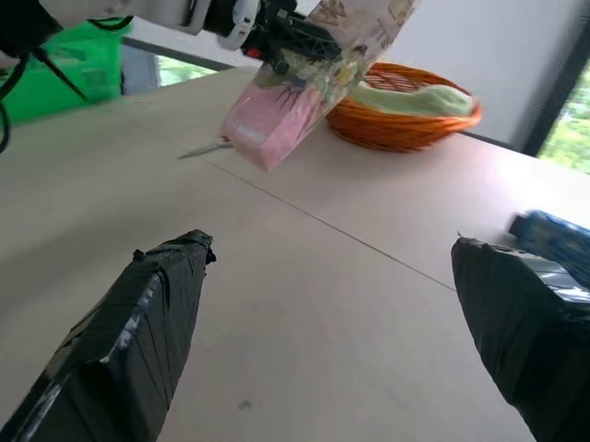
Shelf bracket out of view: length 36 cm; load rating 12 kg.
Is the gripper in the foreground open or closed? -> It is open
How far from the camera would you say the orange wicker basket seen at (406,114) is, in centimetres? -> 46.6 cm
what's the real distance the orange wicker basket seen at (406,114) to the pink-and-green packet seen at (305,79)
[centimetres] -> 19.9 cm
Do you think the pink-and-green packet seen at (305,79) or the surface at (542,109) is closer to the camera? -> The pink-and-green packet seen at (305,79)
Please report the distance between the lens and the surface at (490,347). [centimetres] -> 8.0 cm
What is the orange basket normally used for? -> Holding items
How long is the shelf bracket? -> The shelf bracket is 36 cm long.
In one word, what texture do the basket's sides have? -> Woven
